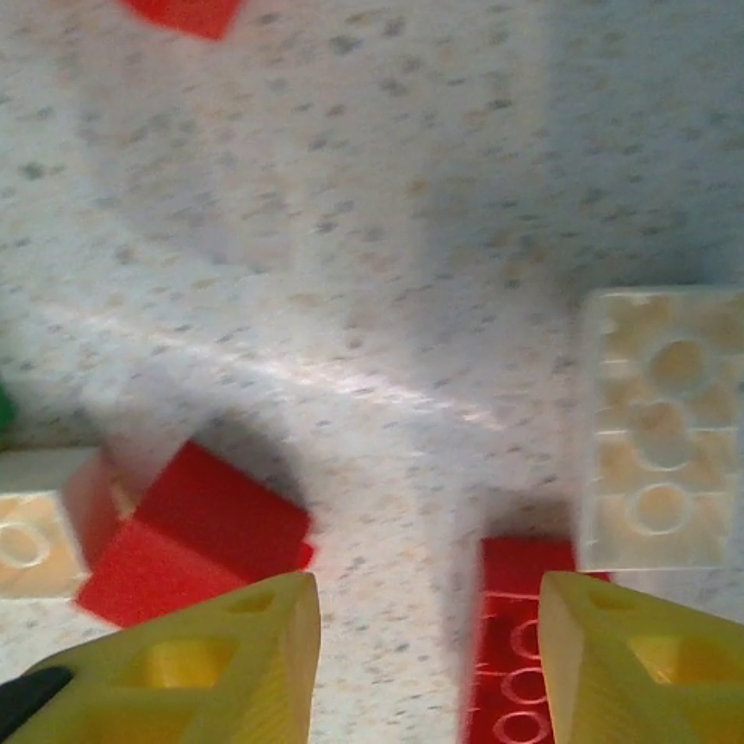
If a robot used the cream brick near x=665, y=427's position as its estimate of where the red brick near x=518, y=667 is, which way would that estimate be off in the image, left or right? Right.
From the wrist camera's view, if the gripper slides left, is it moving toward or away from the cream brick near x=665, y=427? Away from.
